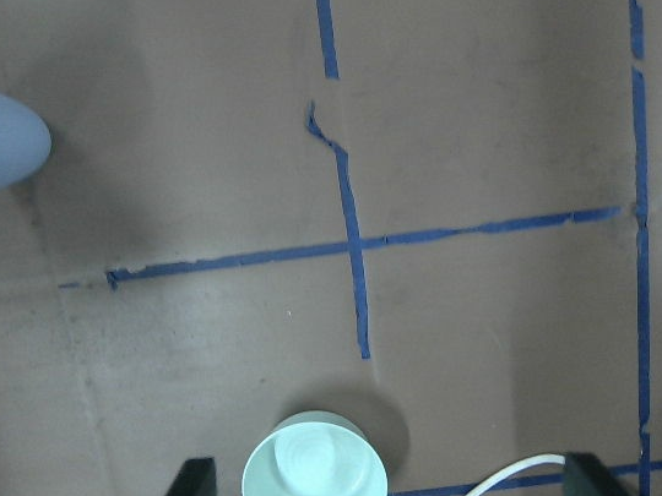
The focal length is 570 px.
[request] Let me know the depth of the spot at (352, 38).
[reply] 43.4cm.
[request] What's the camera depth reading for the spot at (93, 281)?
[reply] 47.7cm.
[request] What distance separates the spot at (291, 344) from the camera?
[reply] 48.3cm.
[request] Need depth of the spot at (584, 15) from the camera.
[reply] 42.6cm.
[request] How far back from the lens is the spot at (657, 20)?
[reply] 42.6cm.
